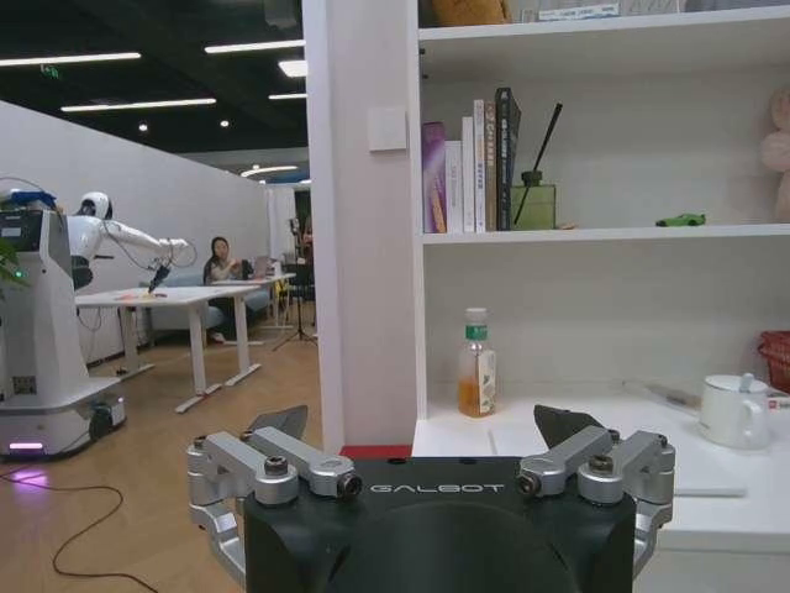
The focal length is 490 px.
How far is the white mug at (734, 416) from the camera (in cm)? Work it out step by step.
Real span ≈ 11.1 cm
Endpoints: (734, 376), (734, 446)
Apparent span = 446 - 376 = 70 px
Distance from the camera = focal length * real span / apparent span = 490 * 11.1 / 70 = 77.7 cm
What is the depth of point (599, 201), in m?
1.050
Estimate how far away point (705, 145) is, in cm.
101.5
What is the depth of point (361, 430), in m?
1.173
